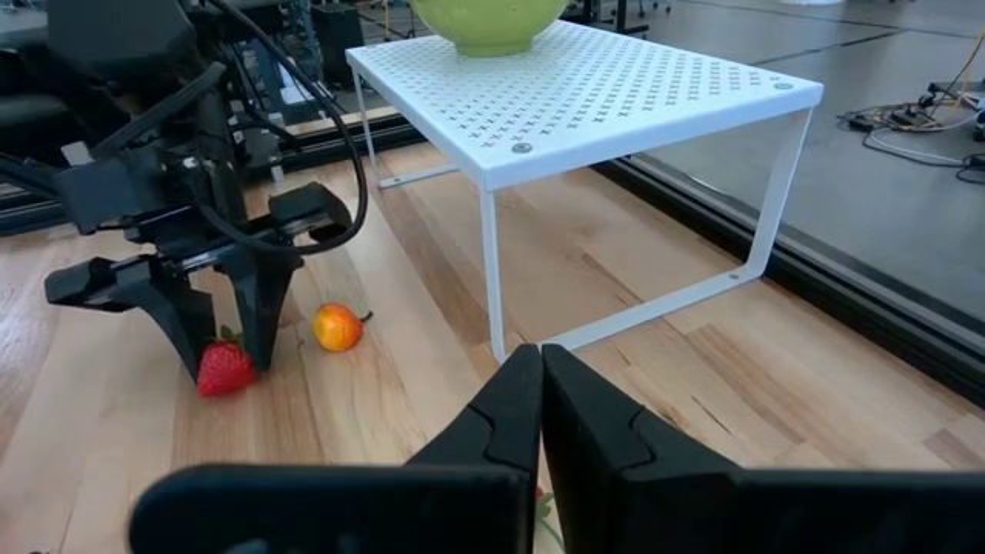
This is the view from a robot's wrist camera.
Relative to my fingertips, how far to the side is the strawberry seen at (227, 374) in inches?
6.9 inches to the left
How big is the gap between the gripper tips and the small round orange fruit seen at (336, 323) in inches?
about 9.7 inches
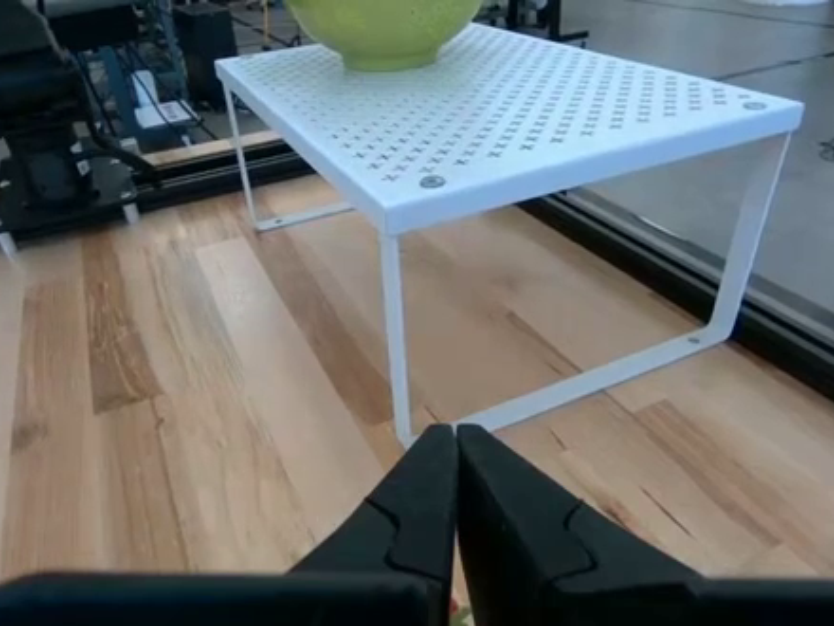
Relative to my fingertips, how far to the side is the green bowl seen at (385, 35) in inches?
0.8 inches to the left
